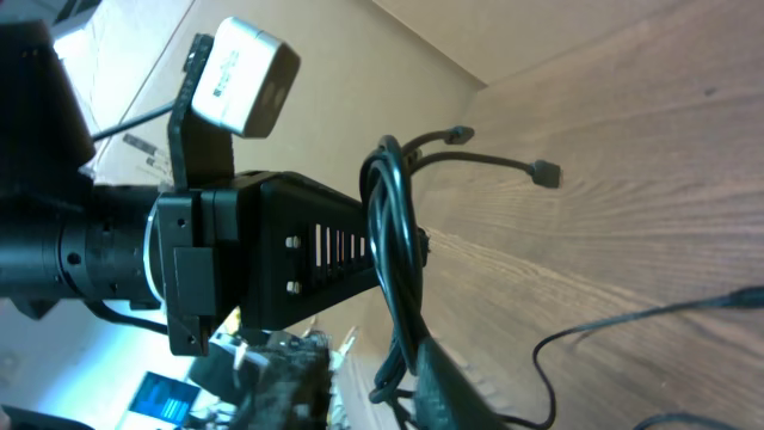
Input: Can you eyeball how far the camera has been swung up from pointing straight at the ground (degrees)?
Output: 74
